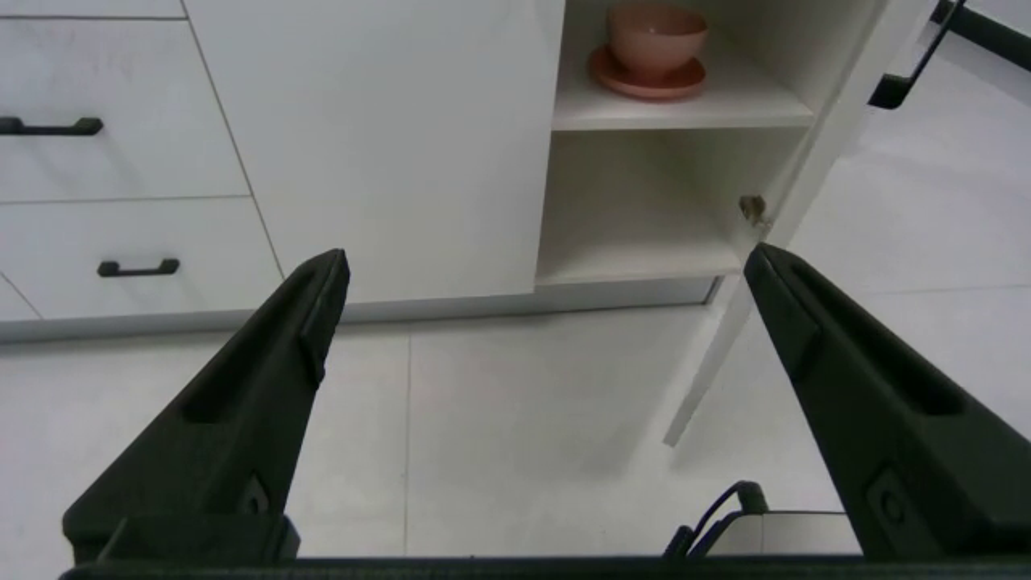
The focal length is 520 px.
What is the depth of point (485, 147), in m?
0.66
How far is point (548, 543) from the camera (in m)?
0.70
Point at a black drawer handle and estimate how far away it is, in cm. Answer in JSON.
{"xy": [108, 271], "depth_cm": 70.7}
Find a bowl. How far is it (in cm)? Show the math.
Position in the image: (646, 34)
Edge pixels: (609, 41), (703, 41)
Apparent size = 703 - 609 = 94 px
Actual size ≈ 12.6 cm
Depth = focal length × actual size / apparent size = 520 × 12.6 / 94 = 69.7 cm
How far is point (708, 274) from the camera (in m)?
0.89
